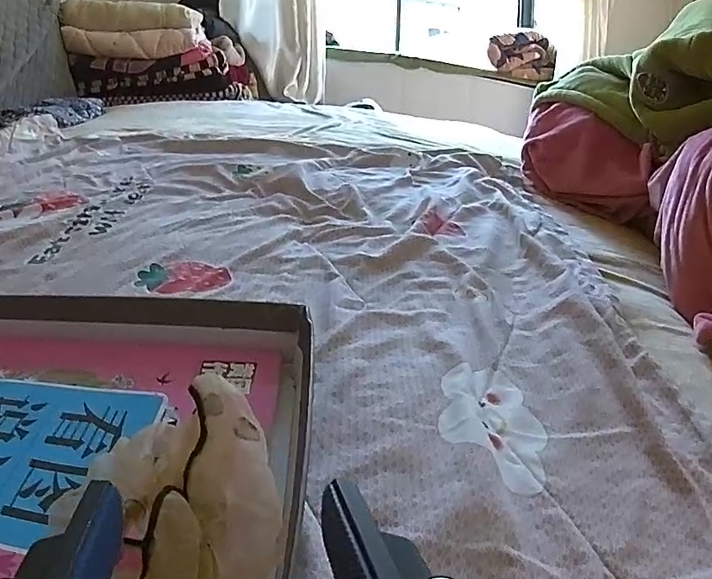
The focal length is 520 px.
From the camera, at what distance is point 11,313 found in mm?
286

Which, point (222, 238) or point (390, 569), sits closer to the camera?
point (390, 569)

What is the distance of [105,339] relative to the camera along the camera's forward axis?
0.29 metres

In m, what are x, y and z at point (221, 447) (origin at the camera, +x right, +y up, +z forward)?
(-0.037, -0.045, 0.138)

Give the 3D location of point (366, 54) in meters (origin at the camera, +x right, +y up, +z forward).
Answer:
(0.118, 1.277, 2.618)

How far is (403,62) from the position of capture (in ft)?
8.67

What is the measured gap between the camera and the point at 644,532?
0.672 ft

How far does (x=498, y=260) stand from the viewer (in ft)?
1.58

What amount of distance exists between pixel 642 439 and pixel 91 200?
0.58 metres

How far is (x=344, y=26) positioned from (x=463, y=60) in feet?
2.77

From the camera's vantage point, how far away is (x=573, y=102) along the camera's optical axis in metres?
0.80

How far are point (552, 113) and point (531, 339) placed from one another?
63.3cm

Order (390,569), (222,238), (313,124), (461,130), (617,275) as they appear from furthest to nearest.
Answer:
(461,130), (313,124), (617,275), (222,238), (390,569)

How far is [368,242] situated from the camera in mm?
490

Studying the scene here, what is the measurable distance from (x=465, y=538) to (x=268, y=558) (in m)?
0.10

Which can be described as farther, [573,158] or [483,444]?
[573,158]

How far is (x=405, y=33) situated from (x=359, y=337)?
10.808 ft

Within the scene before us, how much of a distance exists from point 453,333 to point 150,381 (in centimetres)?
20.3

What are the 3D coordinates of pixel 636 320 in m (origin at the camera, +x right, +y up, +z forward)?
(0.266, -0.019, 0.433)

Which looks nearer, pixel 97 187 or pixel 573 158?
pixel 97 187

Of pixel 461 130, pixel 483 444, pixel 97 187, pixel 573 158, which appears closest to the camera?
pixel 483 444

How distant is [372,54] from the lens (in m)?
2.62

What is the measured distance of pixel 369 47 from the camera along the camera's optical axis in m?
3.00
